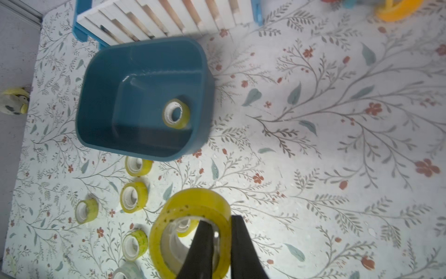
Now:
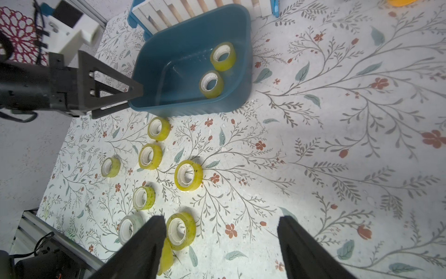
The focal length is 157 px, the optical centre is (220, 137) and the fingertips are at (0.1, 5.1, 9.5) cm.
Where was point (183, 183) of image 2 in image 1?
[179, 227]
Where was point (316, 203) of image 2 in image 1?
[321, 237]
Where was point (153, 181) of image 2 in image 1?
[142, 223]
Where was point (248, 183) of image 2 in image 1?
[250, 220]
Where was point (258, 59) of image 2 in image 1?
[244, 77]
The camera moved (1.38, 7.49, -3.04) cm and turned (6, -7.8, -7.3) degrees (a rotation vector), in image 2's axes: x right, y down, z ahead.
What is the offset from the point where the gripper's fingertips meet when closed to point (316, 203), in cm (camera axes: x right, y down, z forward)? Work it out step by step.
Match in image 1: (321, 237)
Lens distortion: small
With the camera's turn undone = (321, 237) rotated by (-6, 7.8, 7.3) degrees = (347, 291)
Shift in y = 291 - 203 = 88 px
Pixels from centre = 291 - 137 = 154 px
Depth = (focal length * move down - pixels from centre * move ahead) / shift = (157 * 7.49 - 154 * (-3.04)) / 88 = (1175.93 - (-468.16)) / 88 = 1644.09 / 88 = 18.7 cm
Right of the camera ≈ 11.5 cm
Down from the camera ≈ 7.5 cm
Offset = (right, down, depth) - fingertips = (11.5, 7.5, 18.7) - (0.1, 5.1, 9.5) = (11.4, 2.4, 9.2) cm
Between the fingers? no
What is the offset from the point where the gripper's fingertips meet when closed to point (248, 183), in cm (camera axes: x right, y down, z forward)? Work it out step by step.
Match in image 1: (250, 220)
Lens distortion: small
With the camera's turn undone = (250, 220) rotated by (-6, 7.8, 7.3) degrees = (262, 251)
Shift in y = 251 - 183 = 68 px
Pixels from centre = 251 - 137 = 114 px
Depth = (focal length * move down - pixels from centre * move ahead) / shift = (157 * 7.49 - 114 * (-3.04)) / 68 = (1175.93 - (-346.56)) / 68 = 1522.49 / 68 = 22.4 cm
Right of the camera ≈ 4.0 cm
Down from the camera ≈ 6.2 cm
Offset = (right, down, depth) - fingertips = (4.0, 6.2, 22.4) - (0.1, 5.1, 9.5) = (3.9, 1.1, 12.9) cm
Between the fingers? no
